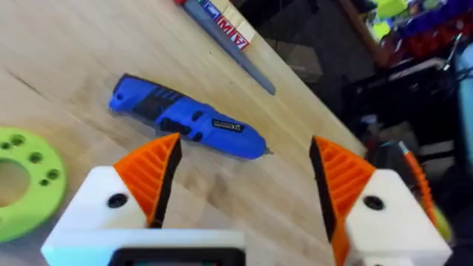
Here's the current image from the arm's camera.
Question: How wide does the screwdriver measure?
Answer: It measures about 4.5 cm.

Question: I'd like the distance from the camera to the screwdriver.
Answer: Approximately 30.1 cm.

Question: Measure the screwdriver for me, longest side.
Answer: Roughly 20.1 cm.

